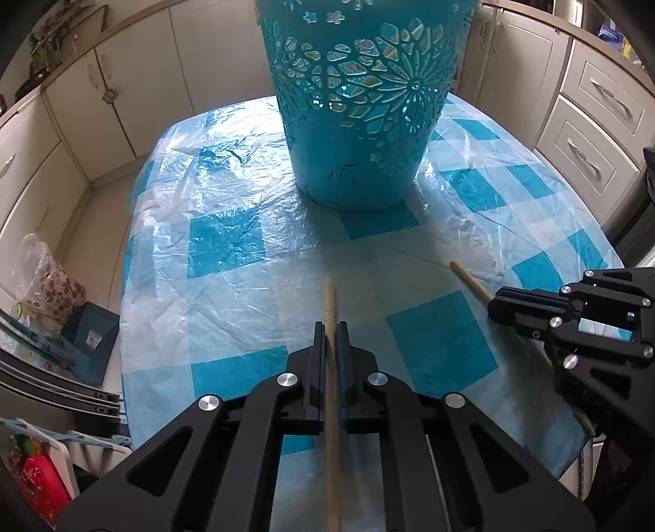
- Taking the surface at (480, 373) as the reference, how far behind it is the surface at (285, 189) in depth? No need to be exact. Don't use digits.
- three inches
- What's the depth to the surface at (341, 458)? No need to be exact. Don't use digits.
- four inches
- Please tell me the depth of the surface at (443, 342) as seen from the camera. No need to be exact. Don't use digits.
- five inches
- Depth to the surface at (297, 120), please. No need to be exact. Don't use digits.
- five inches
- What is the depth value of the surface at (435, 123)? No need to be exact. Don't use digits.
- five inches
